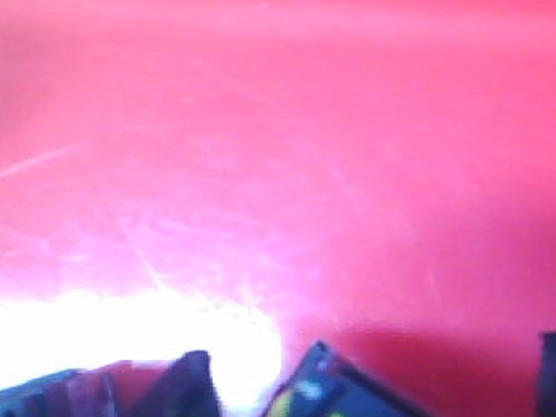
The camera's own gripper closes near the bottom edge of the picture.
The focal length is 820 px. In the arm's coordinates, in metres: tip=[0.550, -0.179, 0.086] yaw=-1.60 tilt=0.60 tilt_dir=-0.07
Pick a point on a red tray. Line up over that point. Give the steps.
Red tray: pixel (419, 102)
Going straight down, the gripper lands at: (392, 406)
Error right in the picture ≈ 0.009 m
Error up in the picture ≈ 0.063 m
Picture right, in the arm's axes = (cos(yaw), sin(yaw)) = (cos(-1.60), sin(-1.60)) = (-0.029, -1.000)
Picture up, in the arm's axes = (-sin(yaw), cos(yaw)) = (1.000, -0.029)
Move = error right × picture right + error up × picture up = 0.009 × (-0.029, -1.000) + 0.063 × (1.000, -0.029) = (0.063, -0.011) m
New position = tip + move = (0.550, -0.179) + (0.063, -0.011) = (0.613, -0.190) m
Length of the move = √(0.063² + (-0.011)²) = 0.064 m
Lined up before the move (within 0.02 m)? 0.064 ≥ 0.02, so no
